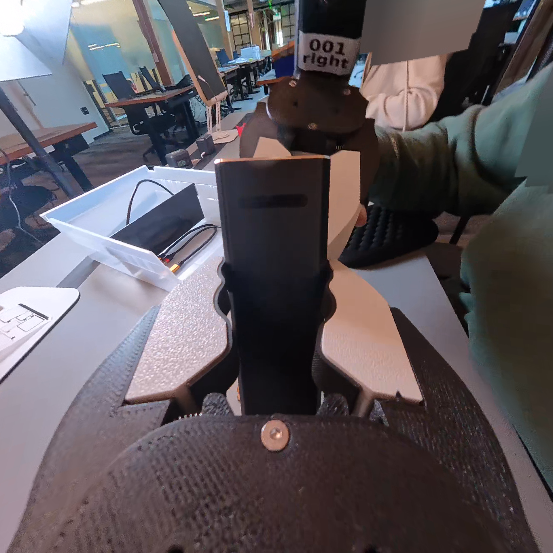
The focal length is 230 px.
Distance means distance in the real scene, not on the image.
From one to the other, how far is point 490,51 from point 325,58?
102.9 cm

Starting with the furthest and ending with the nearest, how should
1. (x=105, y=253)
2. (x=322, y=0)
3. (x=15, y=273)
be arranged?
1. (x=15, y=273)
2. (x=105, y=253)
3. (x=322, y=0)

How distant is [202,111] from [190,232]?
5418 mm

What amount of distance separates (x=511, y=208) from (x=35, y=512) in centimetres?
34.3

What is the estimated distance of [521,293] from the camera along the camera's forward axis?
0.199 m

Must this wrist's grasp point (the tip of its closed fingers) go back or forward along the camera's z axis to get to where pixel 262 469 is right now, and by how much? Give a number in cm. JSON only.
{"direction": "back", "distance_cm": 10.0}

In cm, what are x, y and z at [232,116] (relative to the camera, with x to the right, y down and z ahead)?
(-29.1, -104.8, 151.7)

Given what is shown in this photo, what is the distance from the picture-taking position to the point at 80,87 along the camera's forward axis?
457.1 cm

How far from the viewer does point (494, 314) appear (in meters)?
0.218

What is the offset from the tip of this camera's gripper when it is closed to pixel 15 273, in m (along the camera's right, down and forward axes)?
(-0.506, 0.003, 0.307)

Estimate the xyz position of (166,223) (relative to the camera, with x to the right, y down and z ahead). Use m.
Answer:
(-0.200, -0.097, 0.420)

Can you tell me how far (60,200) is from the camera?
8.206 ft

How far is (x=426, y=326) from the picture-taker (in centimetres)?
26.5

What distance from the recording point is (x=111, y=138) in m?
4.760

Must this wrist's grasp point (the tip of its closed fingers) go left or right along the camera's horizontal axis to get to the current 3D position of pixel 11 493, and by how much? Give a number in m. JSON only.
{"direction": "left", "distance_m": 0.233}

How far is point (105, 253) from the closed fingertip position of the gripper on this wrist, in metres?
0.353

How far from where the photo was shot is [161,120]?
123.39 inches

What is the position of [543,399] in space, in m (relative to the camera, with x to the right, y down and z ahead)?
(0.202, 0.093, 0.175)

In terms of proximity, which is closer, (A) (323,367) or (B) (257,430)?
(B) (257,430)

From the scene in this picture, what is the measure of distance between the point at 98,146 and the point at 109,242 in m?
5.788

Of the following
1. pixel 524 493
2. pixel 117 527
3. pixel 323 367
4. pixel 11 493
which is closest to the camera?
pixel 117 527

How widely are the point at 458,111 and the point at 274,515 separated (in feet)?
3.991

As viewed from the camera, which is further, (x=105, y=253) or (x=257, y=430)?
(x=105, y=253)

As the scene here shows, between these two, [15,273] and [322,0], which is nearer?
[322,0]

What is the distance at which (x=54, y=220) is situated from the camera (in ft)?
1.180

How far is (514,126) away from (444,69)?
0.747 metres

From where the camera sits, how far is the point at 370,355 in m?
0.072
